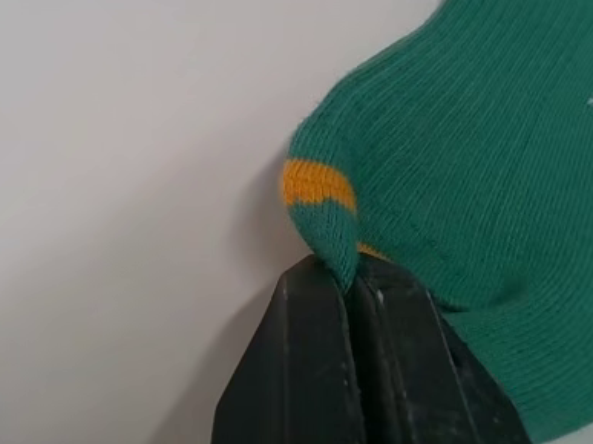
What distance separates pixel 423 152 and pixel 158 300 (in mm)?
57

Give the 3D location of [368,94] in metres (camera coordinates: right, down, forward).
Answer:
(0.014, -0.025, 0.117)

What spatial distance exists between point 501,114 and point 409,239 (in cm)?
4.1

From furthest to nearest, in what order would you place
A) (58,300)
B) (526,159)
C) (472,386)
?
(526,159)
(58,300)
(472,386)

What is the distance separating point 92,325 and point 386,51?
0.282ft

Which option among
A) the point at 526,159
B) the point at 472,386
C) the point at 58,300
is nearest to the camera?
the point at 472,386

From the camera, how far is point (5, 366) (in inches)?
3.45

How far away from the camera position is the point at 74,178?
10.4cm

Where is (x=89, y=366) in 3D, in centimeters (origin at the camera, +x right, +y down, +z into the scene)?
(-3.1, 2.2, 9.1)

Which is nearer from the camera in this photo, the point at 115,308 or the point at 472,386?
the point at 472,386

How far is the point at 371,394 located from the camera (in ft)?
0.220

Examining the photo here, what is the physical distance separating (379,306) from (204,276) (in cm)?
3.8

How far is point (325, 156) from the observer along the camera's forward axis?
0.096 meters

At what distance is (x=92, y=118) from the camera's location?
0.364ft

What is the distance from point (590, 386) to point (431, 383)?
0.058 meters

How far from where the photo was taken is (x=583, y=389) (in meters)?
0.106

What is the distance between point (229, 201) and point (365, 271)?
37 mm

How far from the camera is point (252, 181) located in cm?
11.4

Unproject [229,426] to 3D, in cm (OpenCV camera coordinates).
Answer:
(-0.7, 2.2, 6.4)

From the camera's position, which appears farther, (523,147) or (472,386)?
(523,147)

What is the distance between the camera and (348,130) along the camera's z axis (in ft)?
0.354

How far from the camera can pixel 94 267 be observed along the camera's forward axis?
0.098 m

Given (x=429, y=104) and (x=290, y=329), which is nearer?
(x=290, y=329)
